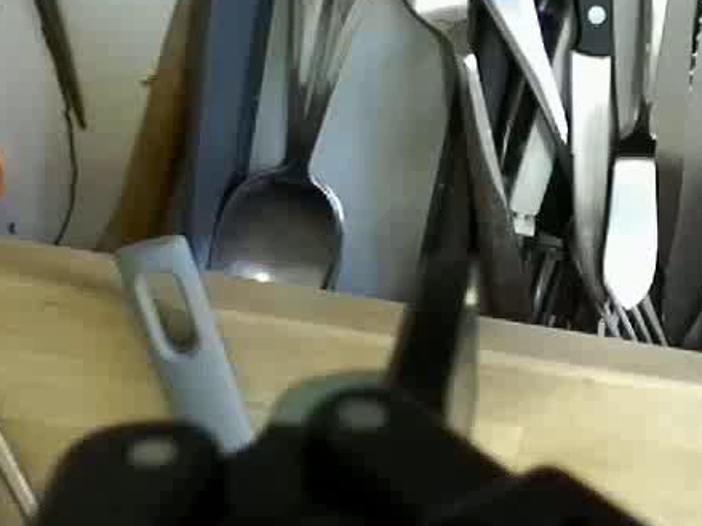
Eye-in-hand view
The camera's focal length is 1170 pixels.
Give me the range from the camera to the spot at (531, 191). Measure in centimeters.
50.8cm.
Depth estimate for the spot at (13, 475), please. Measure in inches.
14.6in.
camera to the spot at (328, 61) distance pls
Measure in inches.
19.8in.
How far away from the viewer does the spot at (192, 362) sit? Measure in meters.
0.352m.
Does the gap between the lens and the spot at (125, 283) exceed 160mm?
Yes.
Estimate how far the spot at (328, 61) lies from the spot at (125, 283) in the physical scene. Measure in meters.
0.187m.
